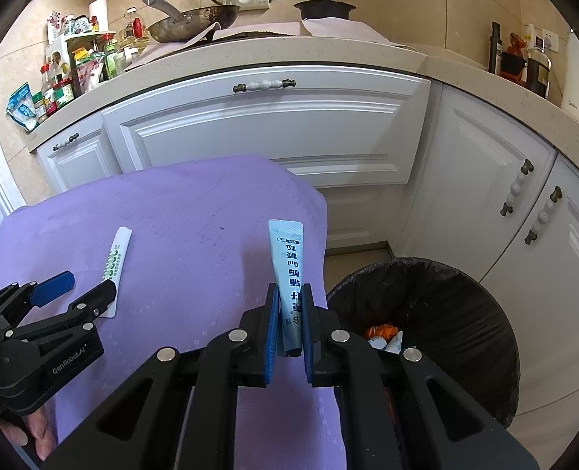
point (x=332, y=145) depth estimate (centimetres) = 51
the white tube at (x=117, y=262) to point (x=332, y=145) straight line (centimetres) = 49
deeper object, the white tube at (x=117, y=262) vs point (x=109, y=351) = white tube at (x=117, y=262)
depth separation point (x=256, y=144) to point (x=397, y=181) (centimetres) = 12
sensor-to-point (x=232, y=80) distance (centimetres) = 37
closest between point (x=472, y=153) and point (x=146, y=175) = point (x=146, y=175)
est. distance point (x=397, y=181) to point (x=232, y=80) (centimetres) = 50
